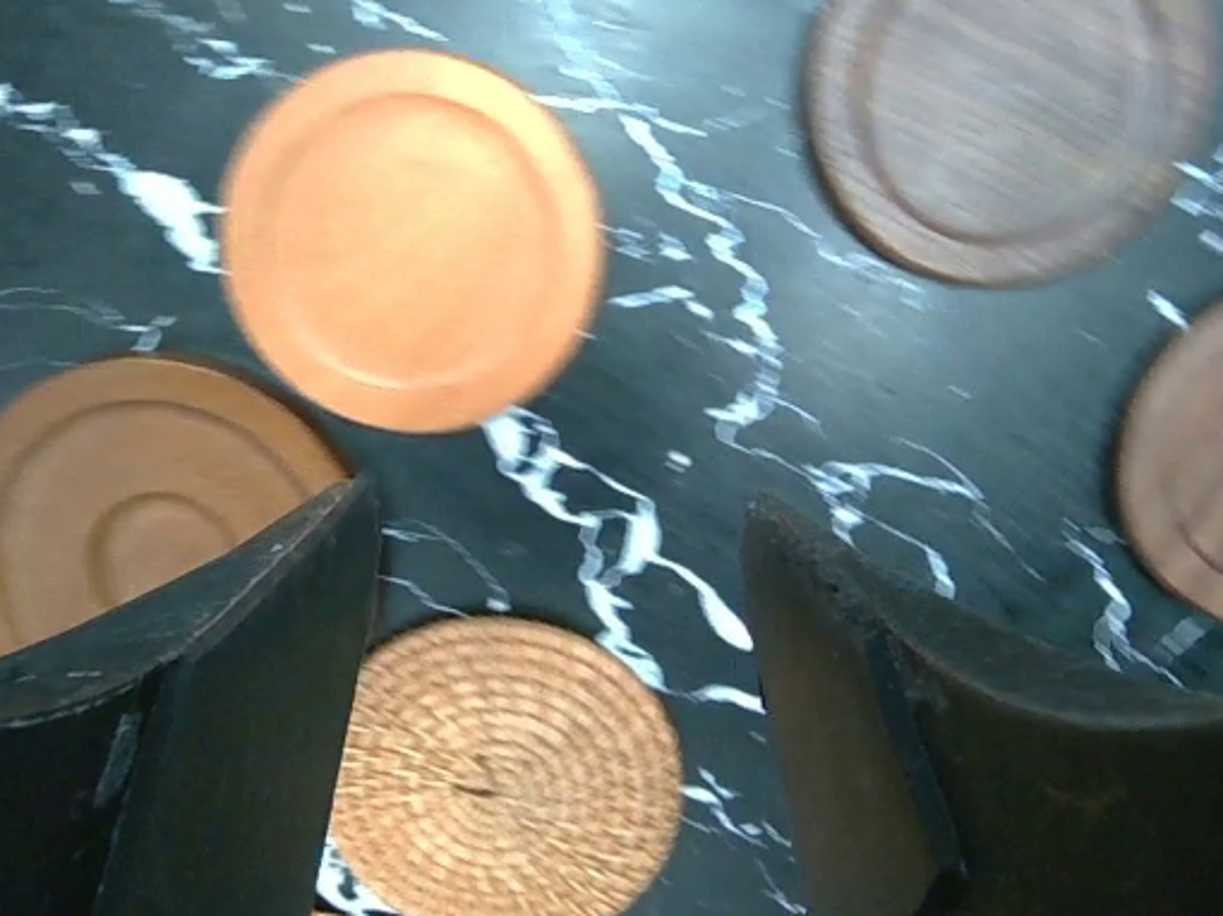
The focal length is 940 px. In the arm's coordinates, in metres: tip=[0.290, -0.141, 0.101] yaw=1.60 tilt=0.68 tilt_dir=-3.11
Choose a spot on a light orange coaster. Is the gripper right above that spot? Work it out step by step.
Light orange coaster: at (411, 240)
Going straight down, the gripper lands at: (561, 403)
Error right in the picture ≈ -0.036 m
Error up in the picture ≈ 0.040 m
Picture right, in the arm's axes = (cos(yaw), sin(yaw)) = (cos(1.60), sin(1.60)) = (-0.029, 1.000)
Picture up, in the arm's axes = (-sin(yaw), cos(yaw)) = (-1.000, -0.029)
Move = error right × picture right + error up × picture up = -0.036 × (-0.029, 1.000) + 0.040 × (-1.000, -0.029) = (-0.039, -0.037) m
New position = tip + move = (0.290, -0.141) + (-0.039, -0.037) = (0.251, -0.178) m
Length of the move = √((-0.039)² + (-0.037)²) = 0.054 m
Lined up (within 0.02 m)? 0.054 ≥ 0.02, so no
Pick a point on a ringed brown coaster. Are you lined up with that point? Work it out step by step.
Ringed brown coaster: at (130, 495)
Going straight down, the gripper lands at: (561, 403)
Error right in the picture ≈ -0.108 m
Error up in the picture ≈ -0.022 m
Picture right, in the arm's axes = (cos(yaw), sin(yaw)) = (cos(1.60), sin(1.60)) = (-0.029, 1.000)
Picture up, in the arm's axes = (-sin(yaw), cos(yaw)) = (-1.000, -0.029)
Move = error right × picture right + error up × picture up = -0.108 × (-0.029, 1.000) + (-0.022) × (-1.000, -0.029) = (0.025, -0.107) m
New position = tip + move = (0.290, -0.141) + (0.025, -0.107) = (0.315, -0.248) m
Length of the move = √(0.025² + (-0.107)²) = 0.110 m
Lined up (within 0.02 m)? 0.110 ≥ 0.02, so no
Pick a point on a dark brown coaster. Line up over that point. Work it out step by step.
Dark brown coaster: at (1013, 73)
Going straight down, the gripper lands at: (561, 403)
Error right in the picture ≈ 0.101 m
Error up in the picture ≈ 0.078 m
Picture right, in the arm's axes = (cos(yaw), sin(yaw)) = (cos(1.60), sin(1.60)) = (-0.029, 1.000)
Picture up, in the arm's axes = (-sin(yaw), cos(yaw)) = (-1.000, -0.029)
Move = error right × picture right + error up × picture up = 0.101 × (-0.029, 1.000) + 0.078 × (-1.000, -0.029) = (-0.081, 0.099) m
New position = tip + move = (0.290, -0.141) + (-0.081, 0.099) = (0.209, -0.042) m
Length of the move = √((-0.081)² + 0.099²) = 0.128 m
Lined up to begin with (within 0.02 m)? 0.128 ≥ 0.02, so no
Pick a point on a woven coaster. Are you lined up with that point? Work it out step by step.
Woven coaster: at (507, 778)
Going straight down, the gripper lands at: (561, 403)
Error right in the picture ≈ -0.015 m
Error up in the picture ≈ -0.101 m
Picture right, in the arm's axes = (cos(yaw), sin(yaw)) = (cos(1.60), sin(1.60)) = (-0.029, 1.000)
Picture up, in the arm's axes = (-sin(yaw), cos(yaw)) = (-1.000, -0.029)
Move = error right × picture right + error up × picture up = -0.015 × (-0.029, 1.000) + (-0.101) × (-1.000, -0.029) = (0.101, -0.012) m
New position = tip + move = (0.290, -0.141) + (0.101, -0.012) = (0.391, -0.153) m
Length of the move = √(0.101² + (-0.012)²) = 0.102 m
Lined up (within 0.02 m)? 0.102 ≥ 0.02, so no
